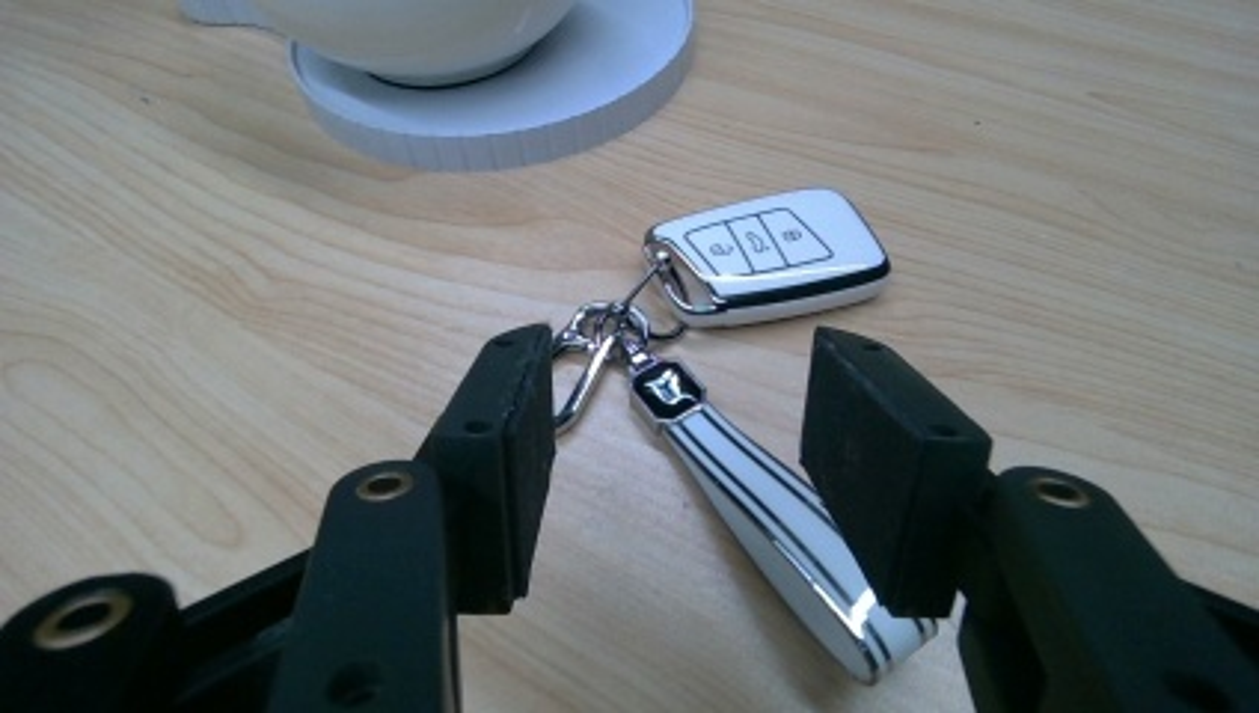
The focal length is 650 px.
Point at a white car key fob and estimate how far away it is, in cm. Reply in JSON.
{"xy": [776, 256], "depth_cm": 18.4}
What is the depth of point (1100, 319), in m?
0.188
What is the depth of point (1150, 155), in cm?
22.9
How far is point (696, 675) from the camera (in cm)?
13.8
